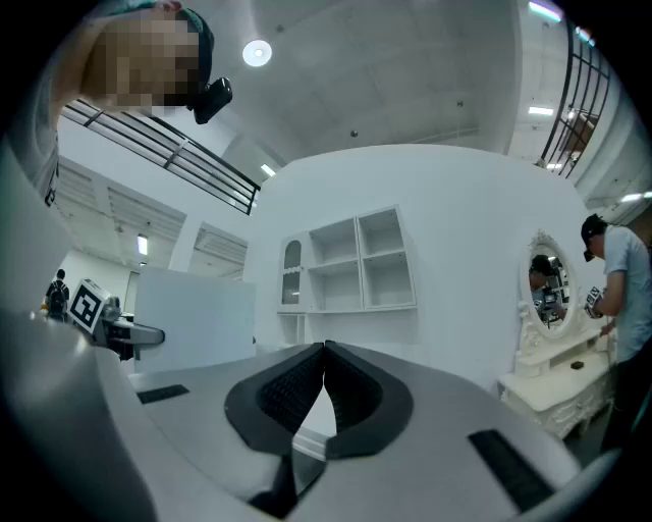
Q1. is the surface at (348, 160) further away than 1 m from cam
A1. Yep.

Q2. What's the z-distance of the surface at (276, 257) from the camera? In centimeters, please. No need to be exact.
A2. 174 cm.

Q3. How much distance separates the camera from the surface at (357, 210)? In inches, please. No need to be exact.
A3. 54 in.

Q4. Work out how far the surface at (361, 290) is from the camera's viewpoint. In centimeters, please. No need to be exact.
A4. 89 cm.

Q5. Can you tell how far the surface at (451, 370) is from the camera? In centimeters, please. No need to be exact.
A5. 68 cm.

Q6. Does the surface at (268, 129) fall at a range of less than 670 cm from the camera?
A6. Yep.

